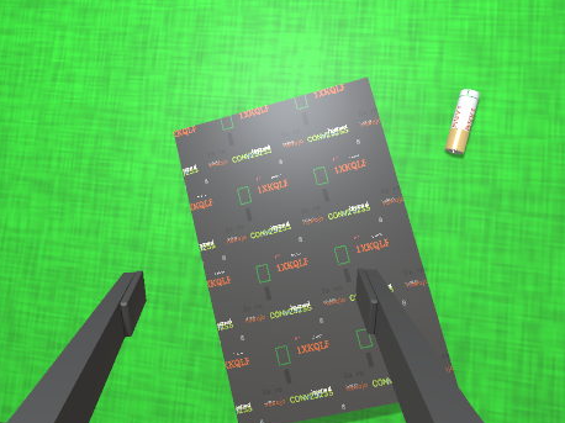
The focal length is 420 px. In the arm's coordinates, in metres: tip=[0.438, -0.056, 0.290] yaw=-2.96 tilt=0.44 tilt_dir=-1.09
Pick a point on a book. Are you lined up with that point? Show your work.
Book: at (302, 252)
Going straight down, the gripper lands at: (293, 236)
Error right in the image: about 0.007 m
Error up in the image: about -0.012 m
Image right, in the arm's axes = (cos(yaw), sin(yaw)) = (cos(-2.96), sin(-2.96)) = (-0.984, -0.181)
Image up, in the arm's axes = (-sin(yaw), cos(yaw)) = (0.181, -0.984)
Move = error right * image right + error up * image up = 0.007 * (-0.984, -0.181) + (-0.012) * (0.181, -0.984) = (-0.009, 0.011) m
New position = tip + move = (0.438, -0.056) + (-0.009, 0.011) = (0.429, -0.045) m
Distance to move = sqrt((-0.009)^2 + 0.011^2) = 0.014 m
Lined up (within 0.02 m)? 0.014 < 0.02, so yes
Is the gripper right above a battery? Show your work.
Battery: at (461, 121)
Going straight down, the gripper lands at: (293, 236)
Error right in the image: about 0.133 m
Error up in the image: about 0.088 m
Image right, in the arm's axes = (cos(yaw), sin(yaw)) = (cos(-2.96), sin(-2.96)) = (-0.984, -0.181)
Image up, in the arm's axes = (-sin(yaw), cos(yaw)) = (0.181, -0.984)
Move = error right * image right + error up * image up = 0.133 * (-0.984, -0.181) + 0.088 * (0.181, -0.984) = (-0.115, -0.111) m
New position = tip + move = (0.438, -0.056) + (-0.115, -0.111) = (0.323, -0.167) m
Distance to move = sqrt((-0.115)^2 + (-0.111)^2) = 0.160 m
Lined up (within 0.02 m)? 0.160 >= 0.02, so no
